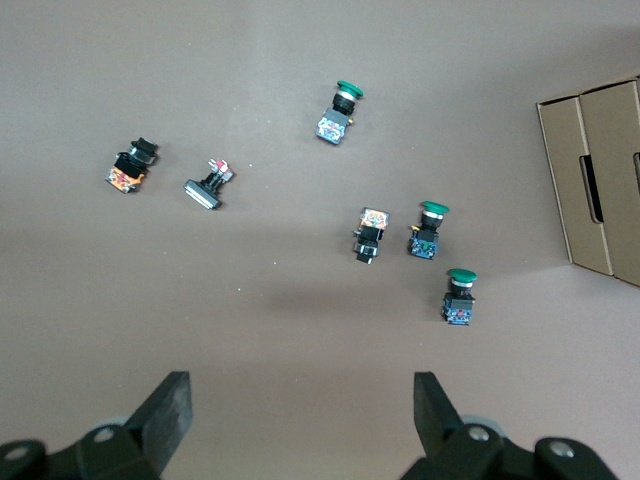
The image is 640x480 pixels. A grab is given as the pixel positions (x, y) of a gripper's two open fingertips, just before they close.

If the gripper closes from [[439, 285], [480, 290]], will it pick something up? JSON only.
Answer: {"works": true}

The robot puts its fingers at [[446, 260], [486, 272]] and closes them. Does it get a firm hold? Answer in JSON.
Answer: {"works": false, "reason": "slips"}

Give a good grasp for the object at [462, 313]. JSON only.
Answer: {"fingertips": [[437, 290], [478, 299]]}

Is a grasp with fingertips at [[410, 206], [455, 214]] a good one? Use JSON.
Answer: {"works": true}

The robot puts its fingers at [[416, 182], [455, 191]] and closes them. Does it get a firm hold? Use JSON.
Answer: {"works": false, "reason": "misses"}

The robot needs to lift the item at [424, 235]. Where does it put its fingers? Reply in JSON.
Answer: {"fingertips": [[404, 224], [443, 233]]}

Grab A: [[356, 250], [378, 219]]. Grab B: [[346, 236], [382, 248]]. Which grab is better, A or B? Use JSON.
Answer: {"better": "B", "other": "too_narrow"}

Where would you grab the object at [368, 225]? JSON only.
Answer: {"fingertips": [[349, 229], [385, 240]]}

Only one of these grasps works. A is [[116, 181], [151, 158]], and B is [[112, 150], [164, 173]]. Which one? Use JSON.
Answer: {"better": "B", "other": "finger_hits_object"}

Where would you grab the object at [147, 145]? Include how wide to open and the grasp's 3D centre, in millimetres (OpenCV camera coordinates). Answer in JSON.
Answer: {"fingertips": [[113, 145], [156, 188]], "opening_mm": 81, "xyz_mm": [-262, -104, 538]}

